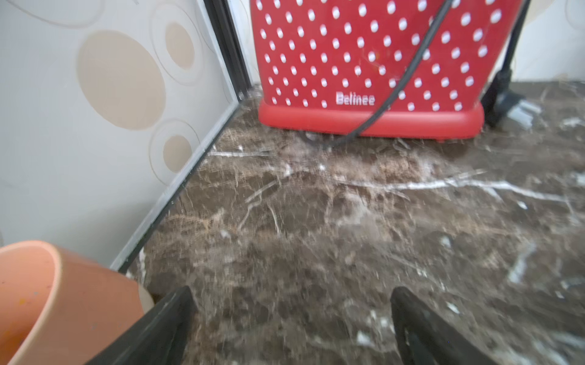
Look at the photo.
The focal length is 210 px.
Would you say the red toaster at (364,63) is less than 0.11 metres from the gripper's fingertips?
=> No
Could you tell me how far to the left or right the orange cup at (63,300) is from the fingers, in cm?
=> Probably 11.9 centimetres left.
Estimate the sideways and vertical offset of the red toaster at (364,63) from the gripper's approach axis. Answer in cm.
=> The gripper should go 7.7 centimetres right and 9.4 centimetres up.
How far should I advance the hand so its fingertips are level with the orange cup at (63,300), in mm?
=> It's 7 millimetres.
